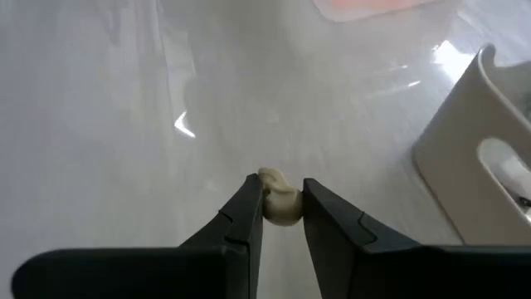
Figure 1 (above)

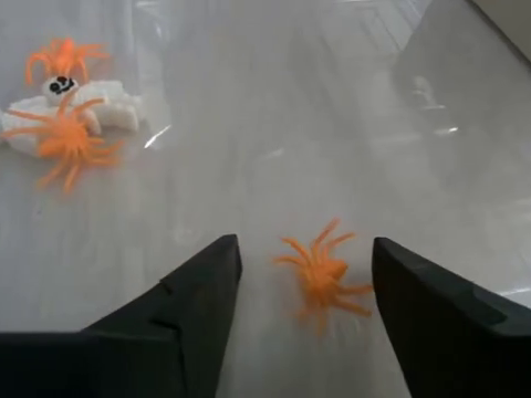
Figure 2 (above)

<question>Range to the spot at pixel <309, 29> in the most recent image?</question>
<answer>16.3 cm</answer>
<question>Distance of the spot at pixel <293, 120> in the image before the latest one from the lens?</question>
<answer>20.5 cm</answer>
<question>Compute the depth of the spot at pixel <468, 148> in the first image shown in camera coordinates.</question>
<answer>13.5 cm</answer>
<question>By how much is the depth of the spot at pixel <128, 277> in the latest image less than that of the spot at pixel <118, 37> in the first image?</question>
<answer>14.9 cm</answer>
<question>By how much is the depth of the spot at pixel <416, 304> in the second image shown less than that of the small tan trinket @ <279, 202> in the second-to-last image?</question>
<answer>2.8 cm</answer>
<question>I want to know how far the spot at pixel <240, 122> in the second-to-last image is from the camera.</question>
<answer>20.4 cm</answer>
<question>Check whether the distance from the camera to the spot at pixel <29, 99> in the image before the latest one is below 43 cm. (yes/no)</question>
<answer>yes</answer>
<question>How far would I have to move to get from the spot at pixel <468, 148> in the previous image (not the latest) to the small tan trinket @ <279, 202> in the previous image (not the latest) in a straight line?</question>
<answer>10.3 cm</answer>
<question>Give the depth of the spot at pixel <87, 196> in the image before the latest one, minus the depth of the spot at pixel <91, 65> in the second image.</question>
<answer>3.4 cm</answer>
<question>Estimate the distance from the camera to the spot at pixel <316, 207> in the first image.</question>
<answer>8.7 cm</answer>
